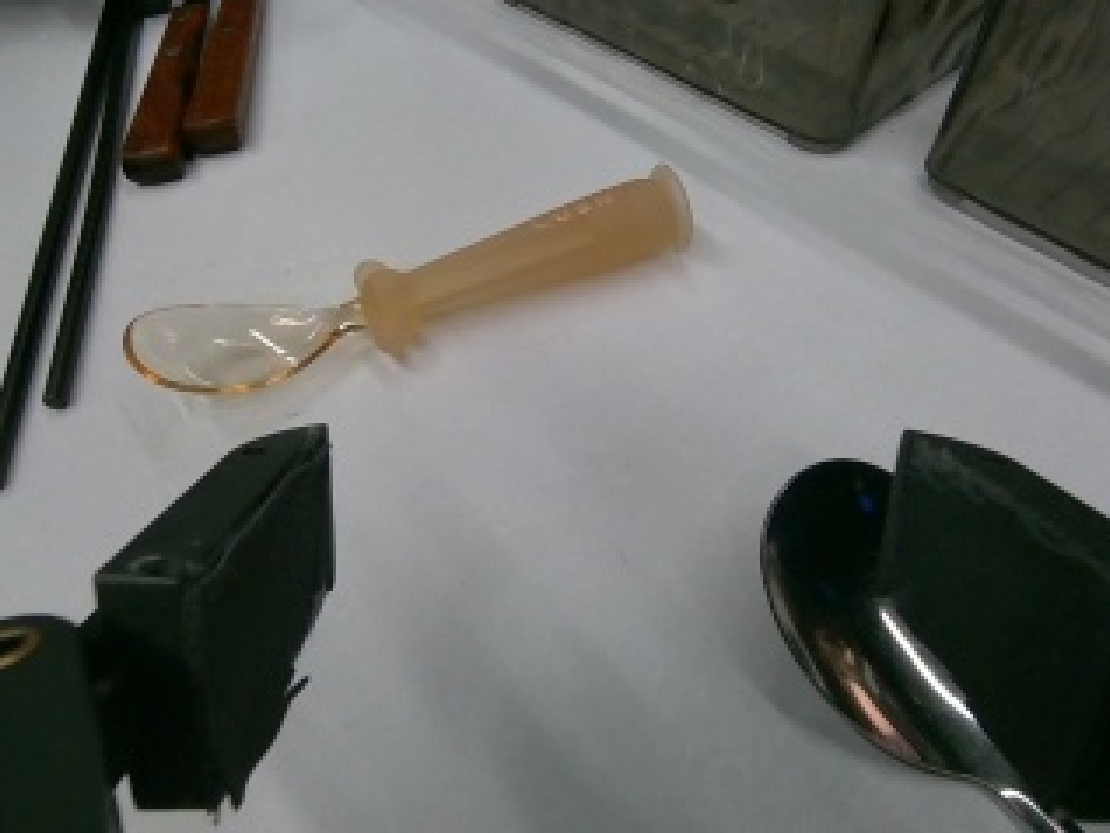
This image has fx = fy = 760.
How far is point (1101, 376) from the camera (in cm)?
15.5
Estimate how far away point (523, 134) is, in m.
0.22
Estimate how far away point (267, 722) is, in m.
0.07
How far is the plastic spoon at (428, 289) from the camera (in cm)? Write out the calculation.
Physical span ≈ 13.0 cm
Opposite edges: (142, 371), (687, 215)
Apparent span = √((687 - 142)² + (371 - 215)²) = 567 px
Distance from the camera = focal length · physical span / apparent span = 760 · 13.0 / 567 = 17.4 cm
